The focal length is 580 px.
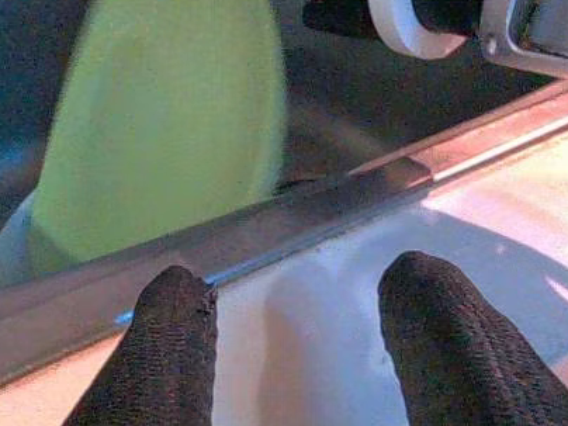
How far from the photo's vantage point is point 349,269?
0.175 meters

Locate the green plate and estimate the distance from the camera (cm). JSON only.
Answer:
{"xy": [169, 107], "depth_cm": 26.8}

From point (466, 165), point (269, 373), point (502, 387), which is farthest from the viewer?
point (466, 165)

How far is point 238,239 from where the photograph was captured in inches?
6.75

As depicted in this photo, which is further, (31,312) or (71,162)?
(71,162)

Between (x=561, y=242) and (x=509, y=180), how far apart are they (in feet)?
0.105

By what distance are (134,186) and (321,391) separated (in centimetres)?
16.7

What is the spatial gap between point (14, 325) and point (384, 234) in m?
0.115

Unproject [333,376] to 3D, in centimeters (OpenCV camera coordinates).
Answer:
(1.3, 4.2, 14.4)

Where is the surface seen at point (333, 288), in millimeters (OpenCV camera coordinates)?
(15, 23, 168)

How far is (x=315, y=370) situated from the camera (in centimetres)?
14.5

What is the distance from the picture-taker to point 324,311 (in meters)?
0.161

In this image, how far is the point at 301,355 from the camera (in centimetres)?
14.8

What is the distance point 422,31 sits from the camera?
0.163 metres

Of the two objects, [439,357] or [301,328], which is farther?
[301,328]

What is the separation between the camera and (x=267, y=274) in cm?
16.9

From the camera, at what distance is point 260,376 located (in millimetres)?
142
